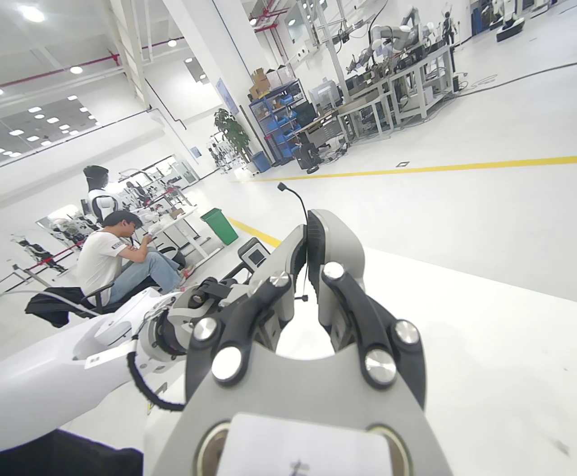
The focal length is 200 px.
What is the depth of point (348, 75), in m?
3.895
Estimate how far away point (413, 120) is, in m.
3.432
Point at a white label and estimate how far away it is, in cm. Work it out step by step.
Location: (307, 444)
Opposite edges: (224, 444), (388, 444)
Apparent span = 388 − 224 = 164 px
Physical span ≈ 3.5 cm
Depth = focal length × physical span / apparent span = 200 × 3.5 / 164 = 4.3 cm
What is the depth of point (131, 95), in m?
5.291
